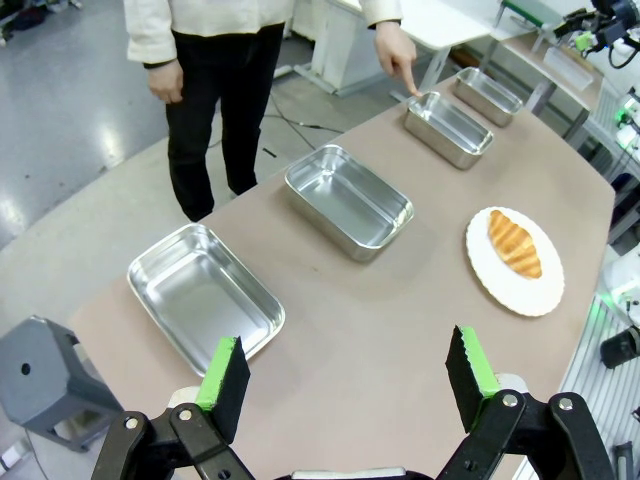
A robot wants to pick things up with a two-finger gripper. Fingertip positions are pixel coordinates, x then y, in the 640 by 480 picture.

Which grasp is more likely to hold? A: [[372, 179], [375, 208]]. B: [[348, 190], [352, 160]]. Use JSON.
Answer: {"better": "B", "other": "off_balance"}

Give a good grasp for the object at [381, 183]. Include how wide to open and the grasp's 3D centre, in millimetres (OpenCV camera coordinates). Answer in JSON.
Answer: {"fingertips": [[321, 248], [332, 215]], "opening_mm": 62, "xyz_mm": [11, -20, 528]}

